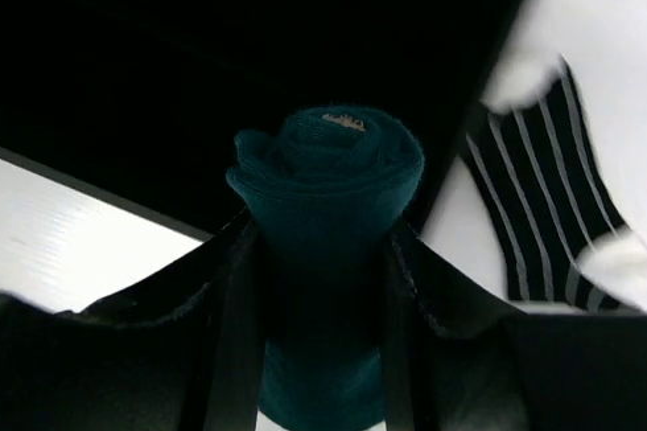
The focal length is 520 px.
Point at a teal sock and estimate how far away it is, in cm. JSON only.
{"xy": [325, 187], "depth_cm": 12.1}
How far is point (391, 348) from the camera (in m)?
0.107
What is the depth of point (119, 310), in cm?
7.2
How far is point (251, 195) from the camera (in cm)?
12.2
